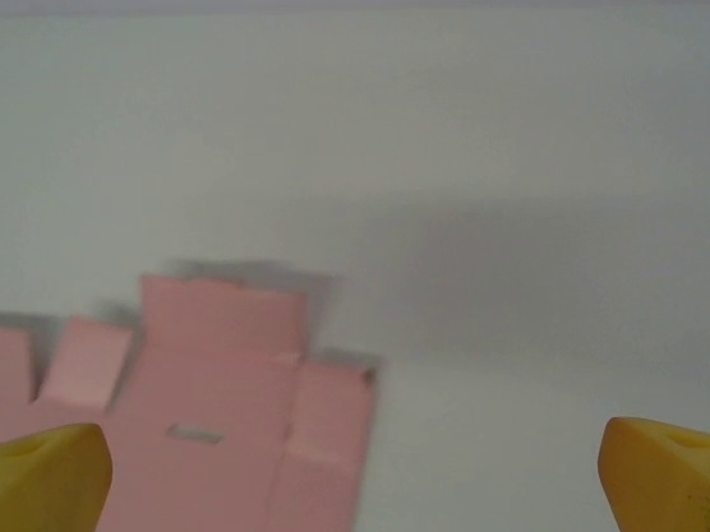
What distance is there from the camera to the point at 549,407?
0.815 ft

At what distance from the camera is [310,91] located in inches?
14.27

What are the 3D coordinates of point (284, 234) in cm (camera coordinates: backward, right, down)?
(-30.5, -4.3, -2.0)

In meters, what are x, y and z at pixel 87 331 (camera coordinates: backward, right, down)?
(-0.282, -0.153, 0.037)

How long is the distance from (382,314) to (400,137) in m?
0.130

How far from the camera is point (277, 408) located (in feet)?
0.839

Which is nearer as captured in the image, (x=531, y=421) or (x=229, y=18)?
(x=531, y=421)

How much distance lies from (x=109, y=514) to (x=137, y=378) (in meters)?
0.066

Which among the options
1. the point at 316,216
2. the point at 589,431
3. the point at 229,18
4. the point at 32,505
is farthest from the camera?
the point at 229,18

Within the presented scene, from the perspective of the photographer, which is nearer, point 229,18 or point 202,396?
point 202,396

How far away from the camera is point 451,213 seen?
30.6 centimetres

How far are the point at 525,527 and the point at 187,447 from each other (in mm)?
164

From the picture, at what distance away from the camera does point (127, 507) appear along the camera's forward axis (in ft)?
0.779

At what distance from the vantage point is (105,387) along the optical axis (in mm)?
266

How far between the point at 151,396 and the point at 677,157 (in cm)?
34.6

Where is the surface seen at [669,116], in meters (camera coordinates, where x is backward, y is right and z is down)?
(-0.332, 0.211, -0.100)

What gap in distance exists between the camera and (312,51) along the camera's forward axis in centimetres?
38.3

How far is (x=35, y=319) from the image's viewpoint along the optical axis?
0.287 metres

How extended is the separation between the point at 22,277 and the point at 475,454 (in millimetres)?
281

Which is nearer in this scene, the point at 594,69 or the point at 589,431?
the point at 589,431

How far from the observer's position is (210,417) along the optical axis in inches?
10.04

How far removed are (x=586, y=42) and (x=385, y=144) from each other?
17.8 cm

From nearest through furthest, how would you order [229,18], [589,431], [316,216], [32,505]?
[32,505]
[589,431]
[316,216]
[229,18]
